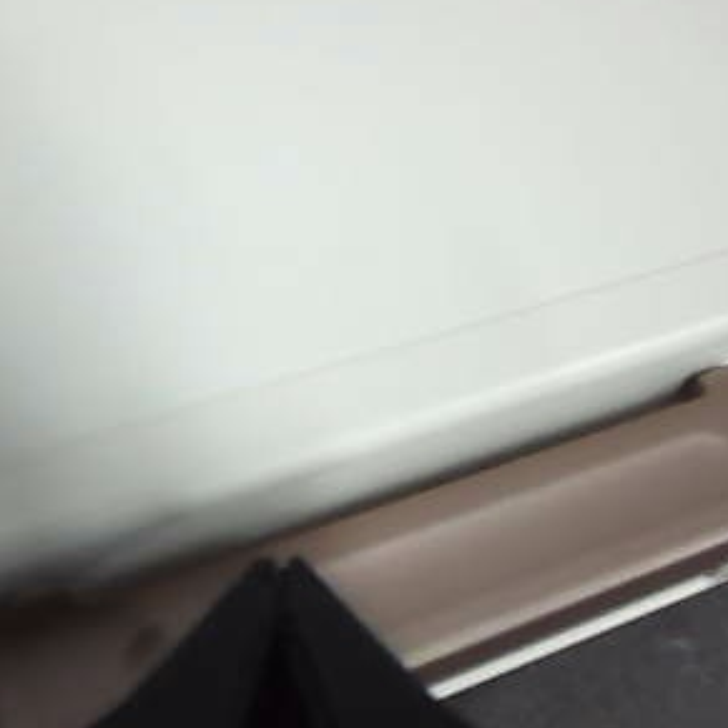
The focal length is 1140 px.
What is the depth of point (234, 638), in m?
0.108
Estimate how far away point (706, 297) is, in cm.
18.1
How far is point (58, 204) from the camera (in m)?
0.175
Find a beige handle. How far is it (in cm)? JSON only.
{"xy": [513, 553], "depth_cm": 16.3}
